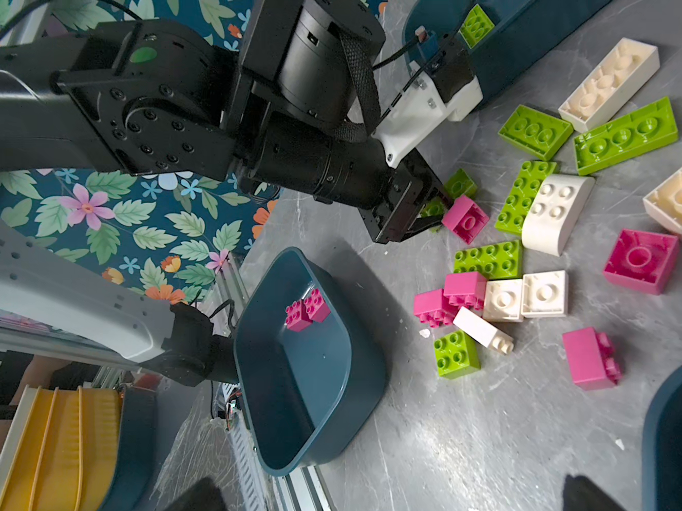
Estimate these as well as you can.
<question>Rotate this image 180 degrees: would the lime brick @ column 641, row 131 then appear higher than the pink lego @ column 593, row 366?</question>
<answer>No.</answer>
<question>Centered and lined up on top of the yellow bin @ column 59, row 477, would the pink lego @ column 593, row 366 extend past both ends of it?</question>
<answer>No.</answer>
